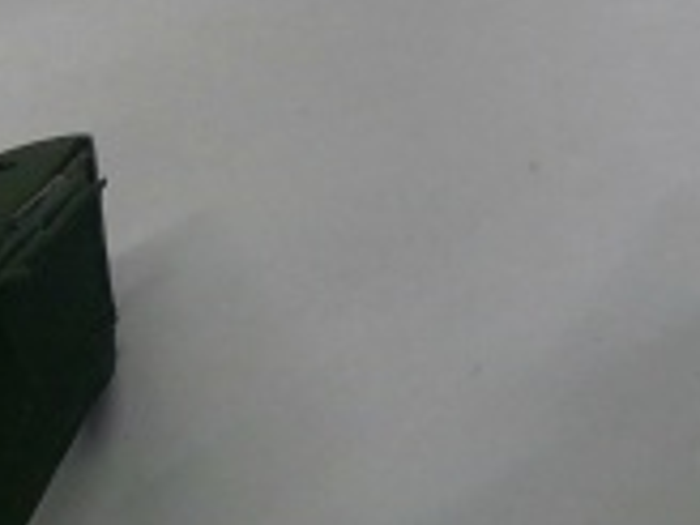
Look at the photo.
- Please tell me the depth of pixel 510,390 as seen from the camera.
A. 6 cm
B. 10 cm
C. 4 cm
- B
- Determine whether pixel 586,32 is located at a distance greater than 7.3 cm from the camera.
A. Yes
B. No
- A
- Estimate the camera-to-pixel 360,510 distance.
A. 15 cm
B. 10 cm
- B
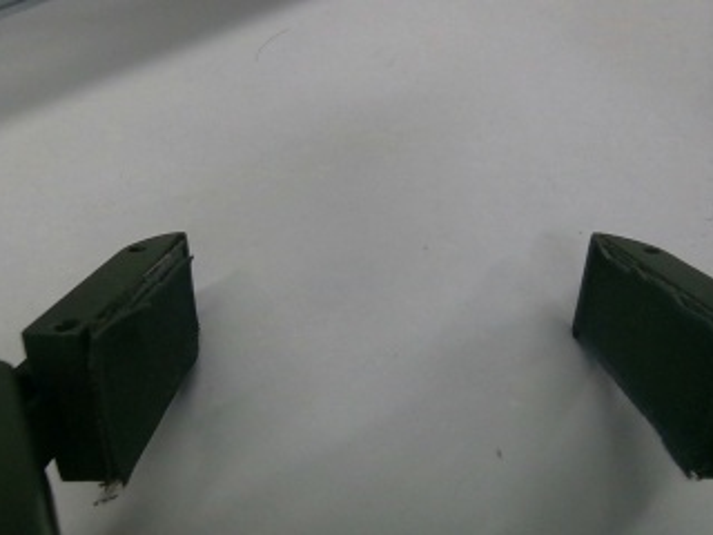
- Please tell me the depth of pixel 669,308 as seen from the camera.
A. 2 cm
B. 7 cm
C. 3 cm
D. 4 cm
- B
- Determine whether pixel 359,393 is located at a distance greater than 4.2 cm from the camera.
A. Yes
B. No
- A
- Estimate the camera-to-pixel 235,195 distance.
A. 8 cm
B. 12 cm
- B
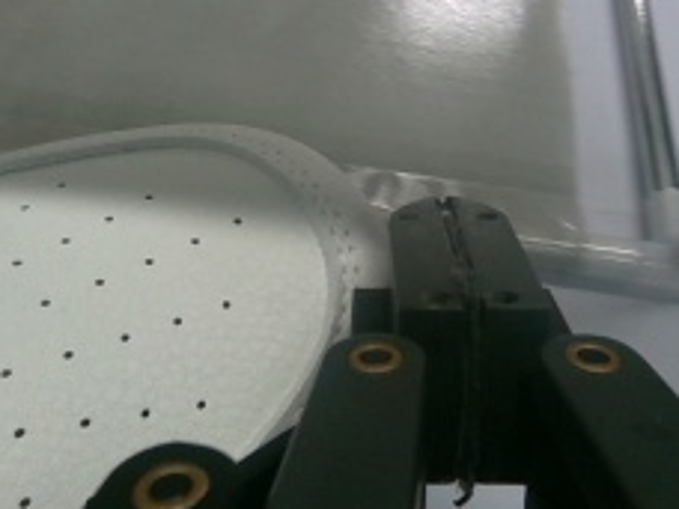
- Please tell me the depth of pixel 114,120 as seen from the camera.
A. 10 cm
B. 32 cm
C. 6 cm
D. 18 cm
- D
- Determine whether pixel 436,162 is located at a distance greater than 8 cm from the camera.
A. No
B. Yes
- B
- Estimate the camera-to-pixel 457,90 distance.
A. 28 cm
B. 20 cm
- B
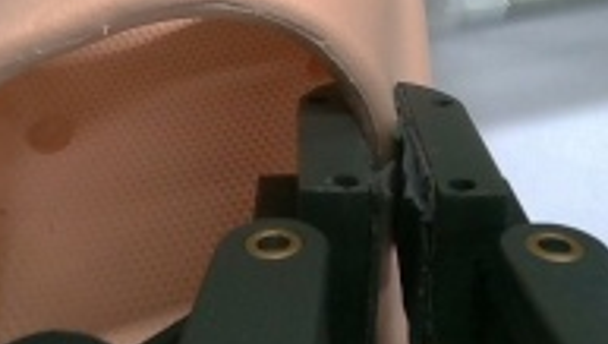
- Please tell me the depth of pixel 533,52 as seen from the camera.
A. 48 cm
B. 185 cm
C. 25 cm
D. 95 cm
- C
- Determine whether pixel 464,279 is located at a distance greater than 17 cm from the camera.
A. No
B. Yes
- A
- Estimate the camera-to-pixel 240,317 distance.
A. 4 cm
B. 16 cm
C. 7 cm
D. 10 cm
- C
